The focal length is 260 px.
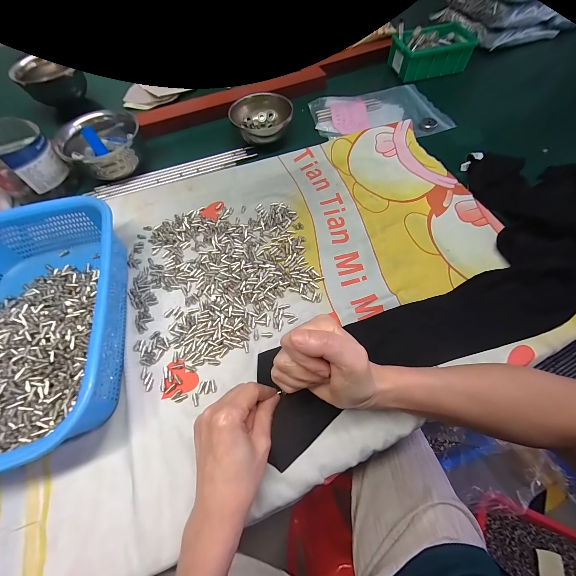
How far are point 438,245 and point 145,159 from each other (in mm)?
538

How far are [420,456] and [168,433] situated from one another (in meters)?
0.404

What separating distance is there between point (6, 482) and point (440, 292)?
19.08 inches

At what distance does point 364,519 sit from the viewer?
15.96 inches

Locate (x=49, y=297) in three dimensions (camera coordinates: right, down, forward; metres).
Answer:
(-0.301, 0.012, 0.323)

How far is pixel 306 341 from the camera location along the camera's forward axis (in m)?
0.177

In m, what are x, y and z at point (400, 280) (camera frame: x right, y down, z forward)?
(0.140, -0.009, 0.320)

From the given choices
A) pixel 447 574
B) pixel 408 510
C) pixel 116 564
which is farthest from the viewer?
pixel 408 510

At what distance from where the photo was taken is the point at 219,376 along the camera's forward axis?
0.923 feet

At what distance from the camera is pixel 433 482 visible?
0.396 metres

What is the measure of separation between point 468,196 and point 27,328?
23.61 inches

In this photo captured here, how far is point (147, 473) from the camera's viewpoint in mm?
240

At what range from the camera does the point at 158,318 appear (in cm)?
31.8

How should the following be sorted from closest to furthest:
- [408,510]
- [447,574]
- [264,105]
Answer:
[447,574] → [408,510] → [264,105]

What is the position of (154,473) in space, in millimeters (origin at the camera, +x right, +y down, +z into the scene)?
(-126, 174, 241)

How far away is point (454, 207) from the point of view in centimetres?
36.9

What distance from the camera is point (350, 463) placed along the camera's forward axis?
0.239 m

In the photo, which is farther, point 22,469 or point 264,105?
point 264,105

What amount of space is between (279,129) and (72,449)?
49.0 cm

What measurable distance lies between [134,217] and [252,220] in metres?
0.181

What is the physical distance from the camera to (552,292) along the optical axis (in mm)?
276

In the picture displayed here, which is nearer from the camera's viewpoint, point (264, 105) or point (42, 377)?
point (42, 377)

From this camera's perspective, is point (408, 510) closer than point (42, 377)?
No
